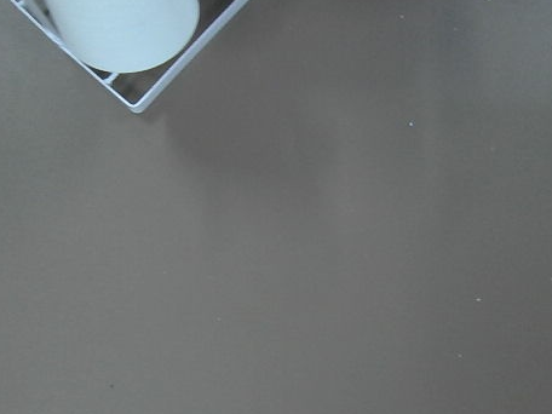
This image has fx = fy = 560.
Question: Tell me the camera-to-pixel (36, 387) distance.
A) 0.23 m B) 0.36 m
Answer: B

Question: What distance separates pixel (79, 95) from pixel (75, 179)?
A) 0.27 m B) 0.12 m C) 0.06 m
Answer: C

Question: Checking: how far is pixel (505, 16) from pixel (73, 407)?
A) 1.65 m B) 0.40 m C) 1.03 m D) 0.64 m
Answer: B

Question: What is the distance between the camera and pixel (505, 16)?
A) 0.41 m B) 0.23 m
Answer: A

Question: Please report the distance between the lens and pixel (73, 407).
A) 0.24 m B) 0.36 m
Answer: B

